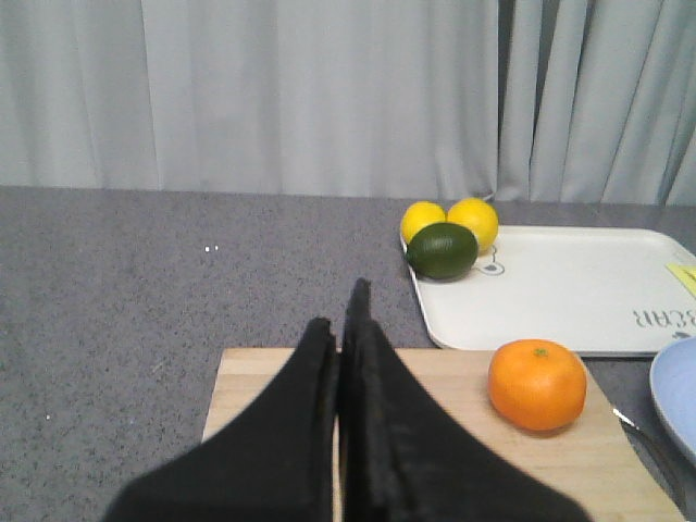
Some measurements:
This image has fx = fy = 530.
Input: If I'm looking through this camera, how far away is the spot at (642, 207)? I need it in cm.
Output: 86.3 cm.
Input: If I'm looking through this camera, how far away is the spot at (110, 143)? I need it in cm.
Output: 77.3 cm.
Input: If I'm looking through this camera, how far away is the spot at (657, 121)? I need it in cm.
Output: 82.2 cm.
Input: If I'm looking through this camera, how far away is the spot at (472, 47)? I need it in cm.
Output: 73.9 cm.
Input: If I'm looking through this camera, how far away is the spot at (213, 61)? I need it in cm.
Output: 72.8 cm.
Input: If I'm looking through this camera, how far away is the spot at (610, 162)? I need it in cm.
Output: 84.7 cm.
